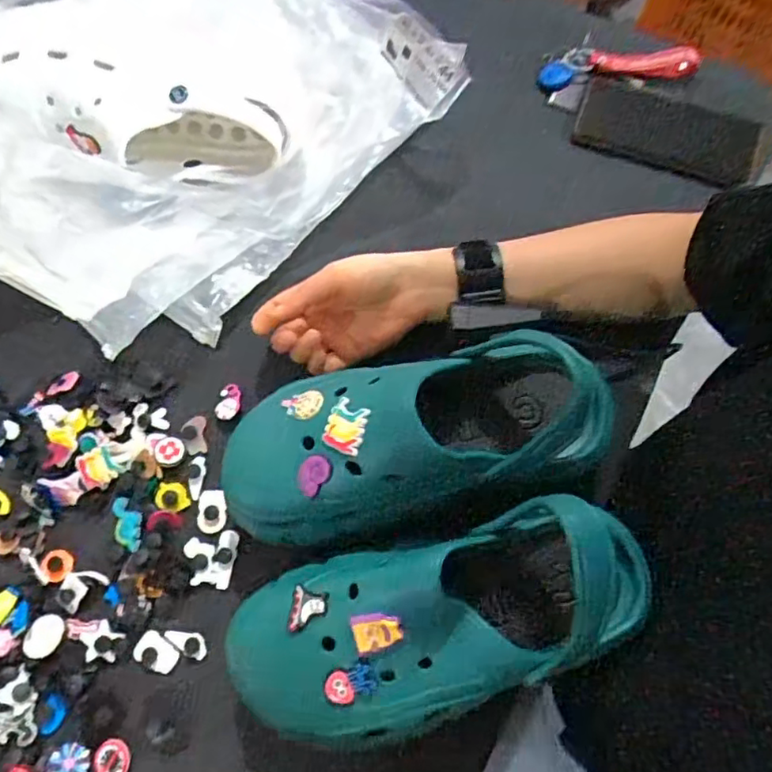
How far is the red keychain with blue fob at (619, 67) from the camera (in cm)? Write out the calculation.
Endpoints: (539, 72), (701, 56)
Actual size ≈ 15.5 cm
Size in pixels = √((701 − 539)² + (72 − 56)²) = 163 px
Focal length ≈ 600 px
Depth = focal length × actual size ÷ size in pixels = 600 × 15.5 ÷ 163 = 57.1 cm
